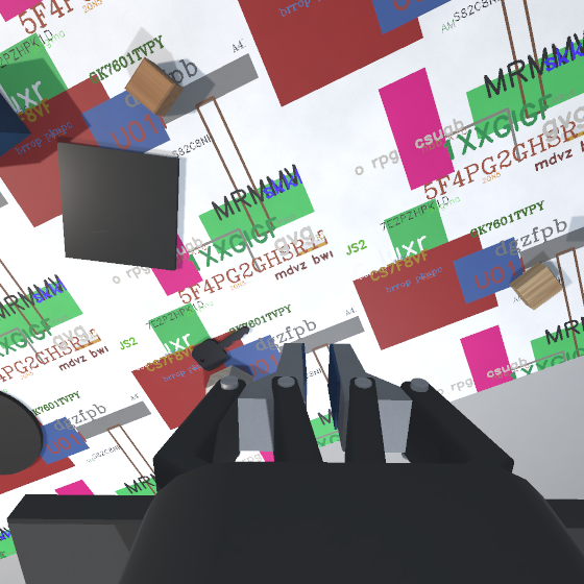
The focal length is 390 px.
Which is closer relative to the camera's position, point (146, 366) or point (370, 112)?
point (370, 112)

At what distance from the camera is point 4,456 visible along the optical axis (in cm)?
37.6

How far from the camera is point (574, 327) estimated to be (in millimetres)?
333

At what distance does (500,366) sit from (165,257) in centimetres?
29.9

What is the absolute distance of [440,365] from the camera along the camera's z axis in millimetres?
346

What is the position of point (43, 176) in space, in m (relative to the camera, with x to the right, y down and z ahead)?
(-0.183, -0.085, 0.290)

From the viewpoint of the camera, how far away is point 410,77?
0.27 m

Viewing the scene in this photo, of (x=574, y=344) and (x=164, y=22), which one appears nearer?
(x=164, y=22)

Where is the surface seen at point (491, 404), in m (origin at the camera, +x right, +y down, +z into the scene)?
(0.636, 0.357, 1.254)

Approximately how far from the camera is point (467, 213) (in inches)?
11.80

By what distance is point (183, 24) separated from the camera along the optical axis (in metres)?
0.26

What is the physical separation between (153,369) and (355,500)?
326mm

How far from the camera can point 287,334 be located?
335 mm

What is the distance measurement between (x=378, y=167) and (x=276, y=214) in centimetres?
8.2

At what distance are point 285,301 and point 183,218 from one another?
0.10 metres

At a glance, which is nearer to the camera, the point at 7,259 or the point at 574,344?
the point at 7,259

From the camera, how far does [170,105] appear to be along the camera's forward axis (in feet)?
0.89
